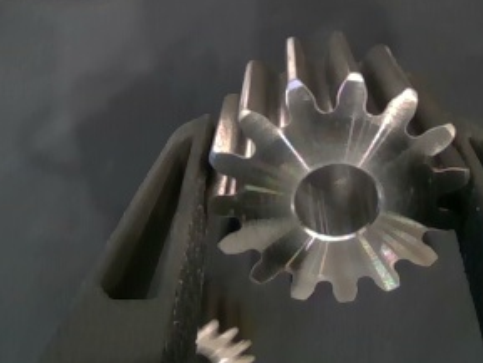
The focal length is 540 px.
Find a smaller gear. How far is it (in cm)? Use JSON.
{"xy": [221, 352], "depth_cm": 20.7}
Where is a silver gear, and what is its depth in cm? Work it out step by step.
Pixel: (321, 164)
Opposite edges: (211, 152), (430, 182)
Size in the image = √((430 − 211)² + (182 − 152)²) = 221 px
True size ≈ 4.1 cm
Distance from the camera = focal length × true size / size in the image = 540 × 4.1 / 221 = 10.0 cm
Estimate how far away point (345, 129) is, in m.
0.097
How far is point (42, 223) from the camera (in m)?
0.200
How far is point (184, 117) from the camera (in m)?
0.188
